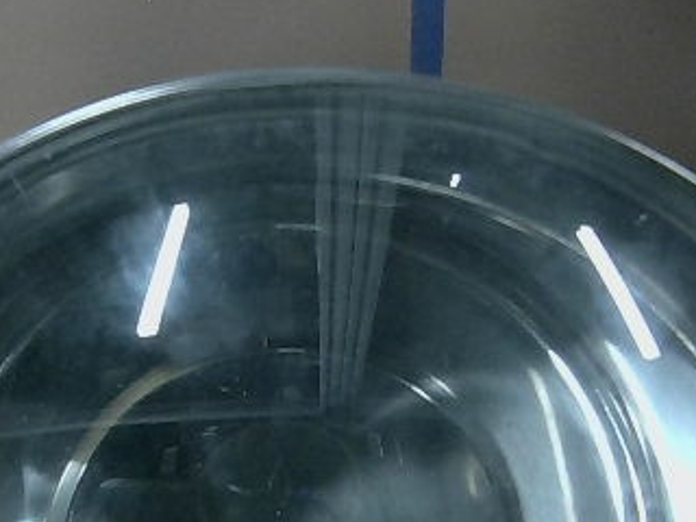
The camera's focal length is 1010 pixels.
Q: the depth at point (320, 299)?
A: 25.1cm
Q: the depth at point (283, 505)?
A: 27.5cm
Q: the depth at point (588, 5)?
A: 32.2cm
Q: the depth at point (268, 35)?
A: 31.2cm
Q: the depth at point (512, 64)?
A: 32.0cm
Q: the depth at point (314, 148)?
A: 20.2cm
